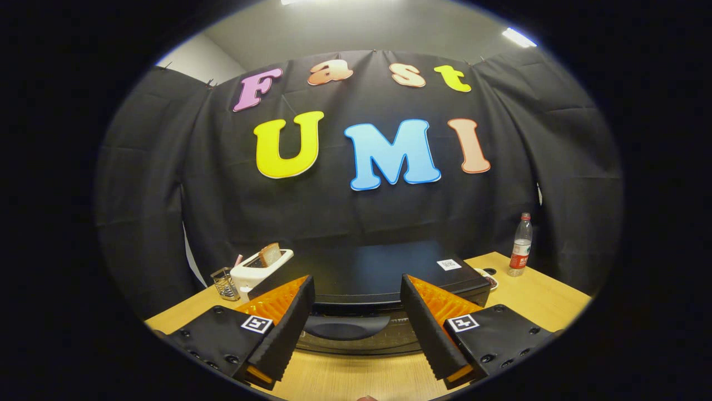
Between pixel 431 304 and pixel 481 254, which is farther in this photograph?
pixel 481 254

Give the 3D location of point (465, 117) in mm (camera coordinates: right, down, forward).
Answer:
(515, -488, 673)

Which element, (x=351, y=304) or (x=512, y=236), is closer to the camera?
(x=351, y=304)

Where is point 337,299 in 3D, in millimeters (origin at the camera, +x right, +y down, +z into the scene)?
(-29, 135, 191)

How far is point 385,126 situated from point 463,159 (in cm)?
37.5

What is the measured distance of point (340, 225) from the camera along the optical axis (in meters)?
0.659

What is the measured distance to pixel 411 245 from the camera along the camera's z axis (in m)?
0.375

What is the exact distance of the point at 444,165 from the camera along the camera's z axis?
26.36 inches

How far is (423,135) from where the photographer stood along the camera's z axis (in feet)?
2.200

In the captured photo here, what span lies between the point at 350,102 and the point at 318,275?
767 millimetres

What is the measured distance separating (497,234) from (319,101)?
110.0 centimetres

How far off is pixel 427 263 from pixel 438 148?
59.3 centimetres

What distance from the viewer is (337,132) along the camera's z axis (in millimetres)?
667

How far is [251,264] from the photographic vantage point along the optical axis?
0.399 meters

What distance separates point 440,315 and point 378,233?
23.23 inches

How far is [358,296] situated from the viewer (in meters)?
0.195

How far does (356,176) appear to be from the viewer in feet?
2.176

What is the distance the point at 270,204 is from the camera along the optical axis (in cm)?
65.0

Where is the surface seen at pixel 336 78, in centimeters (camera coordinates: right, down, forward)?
(-12.2, -72.5, 67.6)

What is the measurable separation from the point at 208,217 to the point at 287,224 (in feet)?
1.485

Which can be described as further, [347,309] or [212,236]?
[212,236]

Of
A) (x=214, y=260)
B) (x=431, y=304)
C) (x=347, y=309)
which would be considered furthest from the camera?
(x=214, y=260)

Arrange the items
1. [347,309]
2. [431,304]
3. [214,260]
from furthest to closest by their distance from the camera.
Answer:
[214,260]
[347,309]
[431,304]
